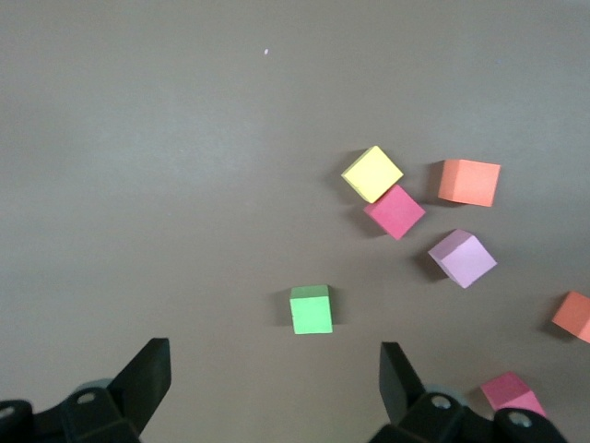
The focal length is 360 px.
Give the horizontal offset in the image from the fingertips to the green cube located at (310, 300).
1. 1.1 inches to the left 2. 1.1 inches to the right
2
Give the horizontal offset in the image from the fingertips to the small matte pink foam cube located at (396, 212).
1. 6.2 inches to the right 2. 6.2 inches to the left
1
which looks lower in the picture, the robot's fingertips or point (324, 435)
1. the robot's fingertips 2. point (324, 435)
2
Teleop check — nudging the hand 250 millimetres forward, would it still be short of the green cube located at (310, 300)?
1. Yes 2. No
1
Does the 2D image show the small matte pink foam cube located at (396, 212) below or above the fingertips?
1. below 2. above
2
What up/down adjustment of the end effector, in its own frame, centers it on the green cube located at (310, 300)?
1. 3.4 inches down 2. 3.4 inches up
1
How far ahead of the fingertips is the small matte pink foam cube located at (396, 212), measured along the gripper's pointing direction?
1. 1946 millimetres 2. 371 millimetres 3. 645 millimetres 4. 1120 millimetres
2
